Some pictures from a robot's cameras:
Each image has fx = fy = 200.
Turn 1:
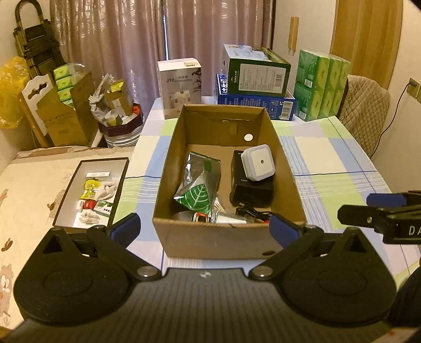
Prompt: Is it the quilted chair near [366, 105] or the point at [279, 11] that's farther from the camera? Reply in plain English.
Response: The point at [279, 11] is the more distant one.

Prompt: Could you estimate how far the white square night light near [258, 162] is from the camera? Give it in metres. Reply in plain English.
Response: Roughly 0.360 m.

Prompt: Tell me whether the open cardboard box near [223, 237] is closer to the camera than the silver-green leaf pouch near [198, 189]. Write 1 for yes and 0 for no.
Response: 1

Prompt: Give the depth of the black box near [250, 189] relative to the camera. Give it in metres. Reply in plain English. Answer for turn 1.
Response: Close to 0.371 m.

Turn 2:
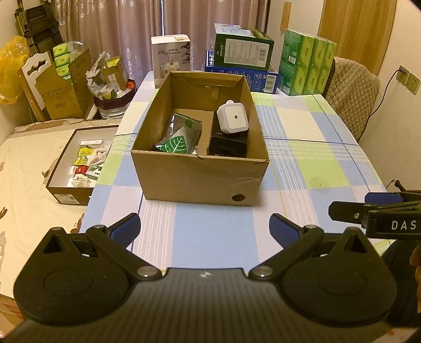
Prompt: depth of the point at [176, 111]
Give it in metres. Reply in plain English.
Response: Roughly 0.585 m.

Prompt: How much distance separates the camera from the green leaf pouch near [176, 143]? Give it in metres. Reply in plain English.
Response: 0.420 m, roughly.

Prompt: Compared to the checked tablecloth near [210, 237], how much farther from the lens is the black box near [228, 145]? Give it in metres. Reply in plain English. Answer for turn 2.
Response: By about 0.086 m.

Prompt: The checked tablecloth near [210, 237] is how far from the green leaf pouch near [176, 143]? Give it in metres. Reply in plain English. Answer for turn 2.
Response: Best guess: 0.210 m.

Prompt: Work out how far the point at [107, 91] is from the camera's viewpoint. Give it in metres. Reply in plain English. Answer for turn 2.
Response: Estimated at 1.029 m.

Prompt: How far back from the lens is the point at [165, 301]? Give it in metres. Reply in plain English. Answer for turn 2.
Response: 0.046 m from the camera.

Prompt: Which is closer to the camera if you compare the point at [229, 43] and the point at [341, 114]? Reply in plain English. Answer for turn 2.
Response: The point at [229, 43] is closer to the camera.

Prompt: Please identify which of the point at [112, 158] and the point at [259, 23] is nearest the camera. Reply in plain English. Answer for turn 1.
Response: The point at [112, 158], it seems.

